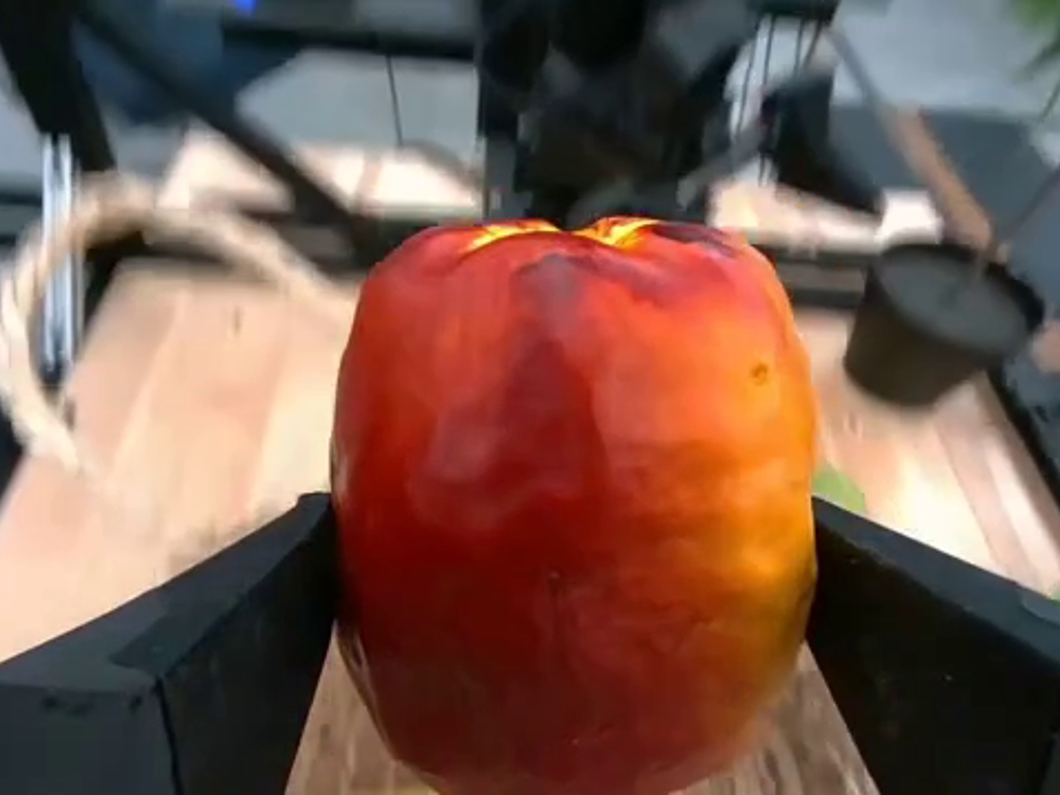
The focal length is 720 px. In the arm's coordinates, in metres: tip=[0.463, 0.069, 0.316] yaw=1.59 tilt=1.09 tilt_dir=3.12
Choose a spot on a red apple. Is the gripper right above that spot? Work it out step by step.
Red apple: at (572, 476)
Going straight down, the gripper lands at: (572, 521)
Error right in the image ~ -0.005 m
Error up in the image ~ -0.014 m (measured parallel to the ground, though from here the point appears above the landing spot)
Image right, in the arm's axes = (cos(yaw), sin(yaw)) = (cos(1.59), sin(1.59)) = (-0.019, 1.000)
Image up, in the arm's axes = (-sin(yaw), cos(yaw)) = (-1.000, -0.019)
Move = error right * image right + error up * image up = -0.005 * (-0.019, 1.000) + (-0.014) * (-1.000, -0.019) = (0.014, -0.005) m
Target = tip + move = (0.463, 0.069) + (0.014, -0.005) = (0.477, 0.064) m
Distance to move = sqrt(0.014**2 + (-0.005)**2) = 0.015 m
Lined up (within 0.02 m)? 0.015 < 0.02, so yes
